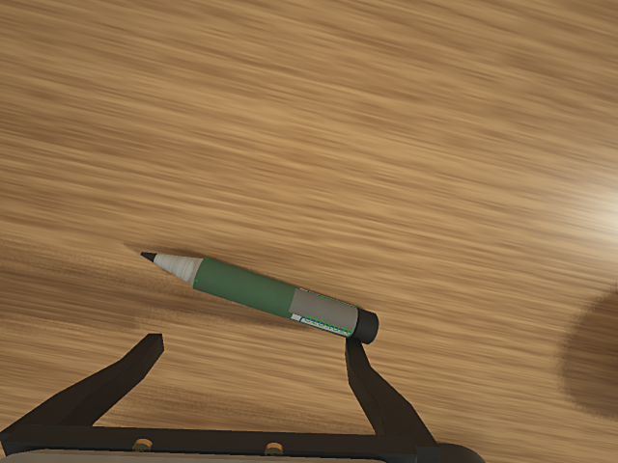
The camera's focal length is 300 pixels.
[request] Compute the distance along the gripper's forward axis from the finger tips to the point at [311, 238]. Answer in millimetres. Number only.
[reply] 15
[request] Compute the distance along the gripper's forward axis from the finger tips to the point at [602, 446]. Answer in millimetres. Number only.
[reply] 19
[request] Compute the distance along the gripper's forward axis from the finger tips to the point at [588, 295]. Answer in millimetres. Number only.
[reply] 19
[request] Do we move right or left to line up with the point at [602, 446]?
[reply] right
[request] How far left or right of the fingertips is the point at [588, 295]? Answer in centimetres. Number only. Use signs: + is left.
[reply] -15.9
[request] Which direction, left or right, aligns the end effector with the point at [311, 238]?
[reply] right
